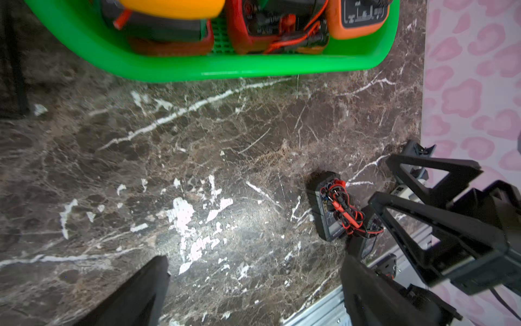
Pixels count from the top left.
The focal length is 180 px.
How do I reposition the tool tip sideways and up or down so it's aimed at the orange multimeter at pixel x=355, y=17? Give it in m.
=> right by 0.118 m; up by 0.133 m
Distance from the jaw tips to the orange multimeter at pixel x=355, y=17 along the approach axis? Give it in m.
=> 0.199 m
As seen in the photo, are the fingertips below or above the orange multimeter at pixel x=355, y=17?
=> below
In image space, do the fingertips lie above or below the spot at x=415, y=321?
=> above
